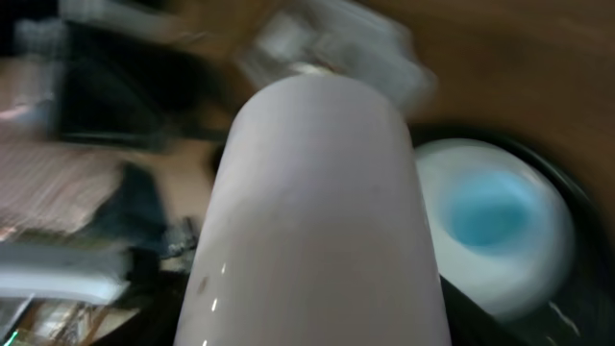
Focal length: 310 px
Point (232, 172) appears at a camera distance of 82 millimeters.
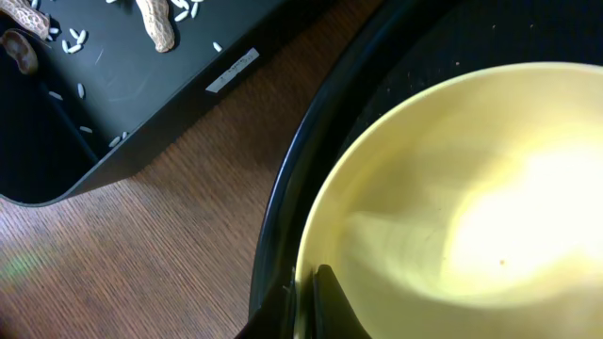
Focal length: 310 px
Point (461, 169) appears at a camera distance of 106 millimeters.
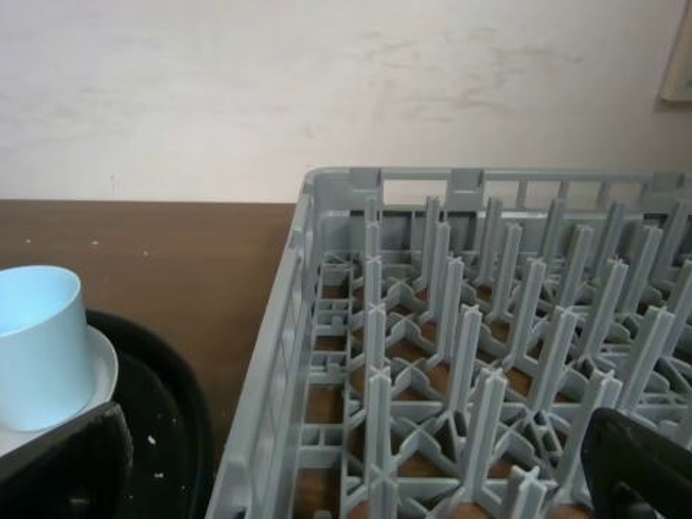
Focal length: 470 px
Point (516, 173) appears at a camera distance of 446 millimeters.
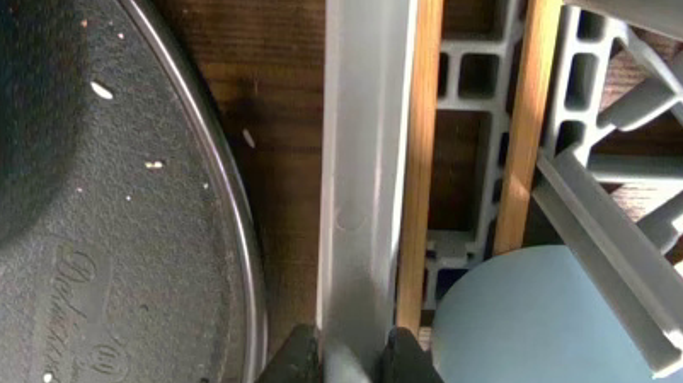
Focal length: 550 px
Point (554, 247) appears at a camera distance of 153 millimeters.
